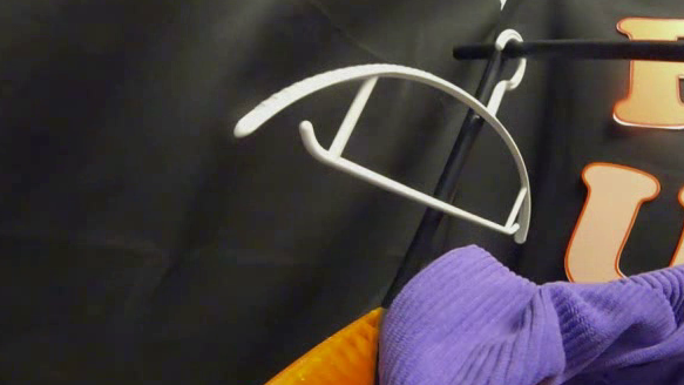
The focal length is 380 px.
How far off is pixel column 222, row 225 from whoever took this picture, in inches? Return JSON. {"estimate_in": 17.2}
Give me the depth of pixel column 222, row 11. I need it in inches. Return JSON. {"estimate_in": 13.8}
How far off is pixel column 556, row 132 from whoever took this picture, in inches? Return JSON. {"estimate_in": 25.7}
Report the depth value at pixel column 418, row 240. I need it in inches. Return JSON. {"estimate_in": 11.6}
